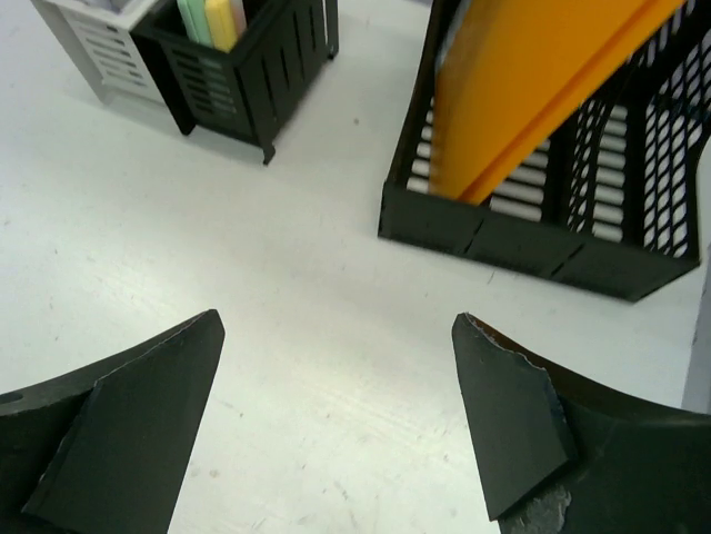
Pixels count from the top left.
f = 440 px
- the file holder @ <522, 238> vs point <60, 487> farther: file holder @ <522, 238>
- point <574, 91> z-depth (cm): 24
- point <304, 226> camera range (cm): 43
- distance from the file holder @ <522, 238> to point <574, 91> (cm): 14
